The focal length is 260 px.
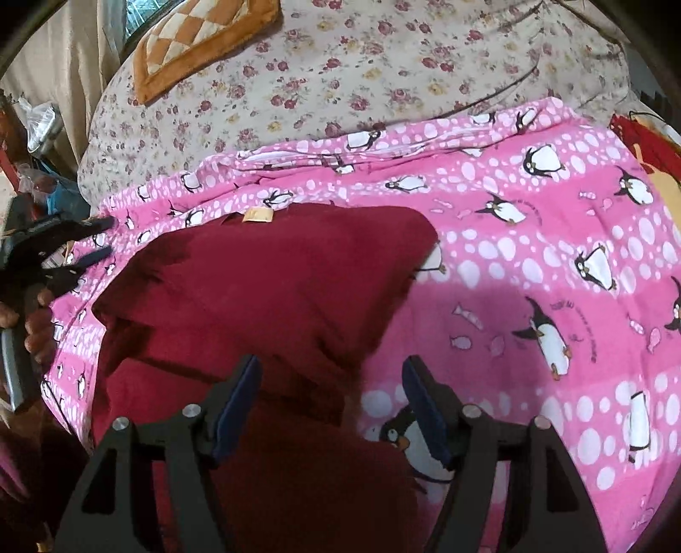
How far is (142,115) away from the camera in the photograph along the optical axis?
40.5 centimetres

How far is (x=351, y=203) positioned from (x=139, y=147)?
613 mm

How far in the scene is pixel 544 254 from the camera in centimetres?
15.2

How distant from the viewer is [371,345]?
162 millimetres

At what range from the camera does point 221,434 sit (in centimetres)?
6.6

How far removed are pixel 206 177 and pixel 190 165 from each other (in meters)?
0.084

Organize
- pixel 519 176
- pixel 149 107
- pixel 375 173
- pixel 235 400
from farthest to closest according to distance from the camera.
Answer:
pixel 149 107 → pixel 375 173 → pixel 519 176 → pixel 235 400

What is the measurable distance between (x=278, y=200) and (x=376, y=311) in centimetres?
26.1

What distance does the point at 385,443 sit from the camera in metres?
0.121

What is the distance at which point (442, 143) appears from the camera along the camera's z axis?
282mm

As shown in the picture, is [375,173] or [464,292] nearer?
[464,292]

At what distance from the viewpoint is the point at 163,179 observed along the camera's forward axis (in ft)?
1.408

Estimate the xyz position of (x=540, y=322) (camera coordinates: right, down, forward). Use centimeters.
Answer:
(13.6, 2.0, 12.6)

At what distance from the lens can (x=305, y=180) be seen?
0.354 m

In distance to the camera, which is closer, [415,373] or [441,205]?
[415,373]

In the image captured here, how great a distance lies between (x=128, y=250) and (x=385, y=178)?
59.4 centimetres

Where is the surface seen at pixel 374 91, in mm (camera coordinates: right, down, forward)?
(67, -293, 297)

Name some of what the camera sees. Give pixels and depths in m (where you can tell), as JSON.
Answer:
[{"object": "floral sheet", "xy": [340, 76], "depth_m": 0.308}, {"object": "pink penguin-print blanket", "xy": [531, 255], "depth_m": 0.160}, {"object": "orange checked cushion", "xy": [199, 38]}, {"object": "dark red garment", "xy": [272, 289]}, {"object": "small tan label", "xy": [257, 215], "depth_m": 0.305}]
